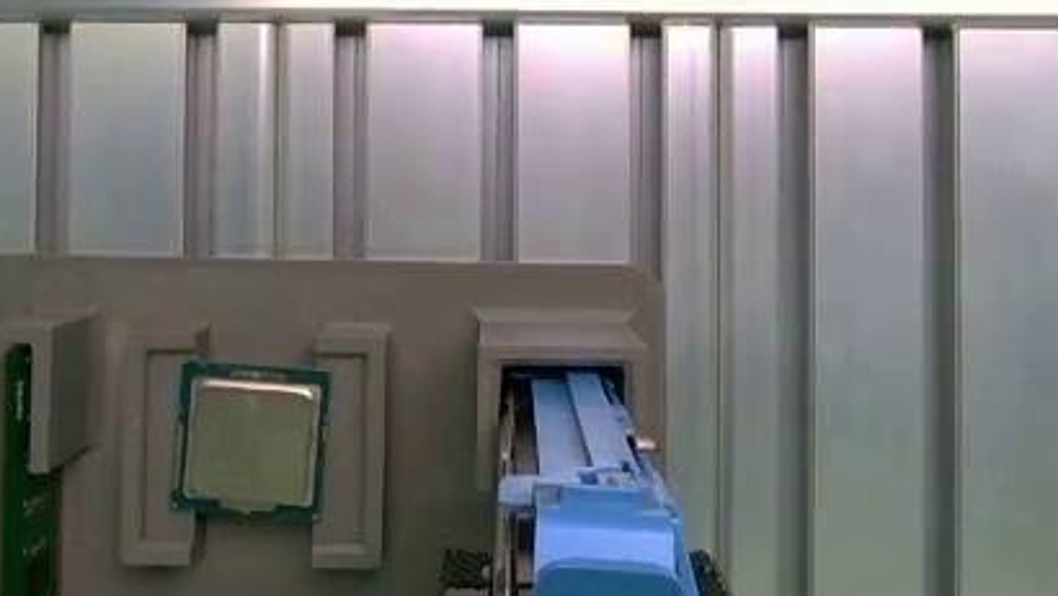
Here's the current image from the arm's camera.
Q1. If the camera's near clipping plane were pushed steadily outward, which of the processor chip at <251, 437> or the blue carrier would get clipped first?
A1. the blue carrier

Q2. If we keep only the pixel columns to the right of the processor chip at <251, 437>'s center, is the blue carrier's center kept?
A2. yes

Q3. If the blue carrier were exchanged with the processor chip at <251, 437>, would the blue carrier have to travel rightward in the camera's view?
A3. no

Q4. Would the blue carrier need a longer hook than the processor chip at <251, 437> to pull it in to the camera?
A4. no

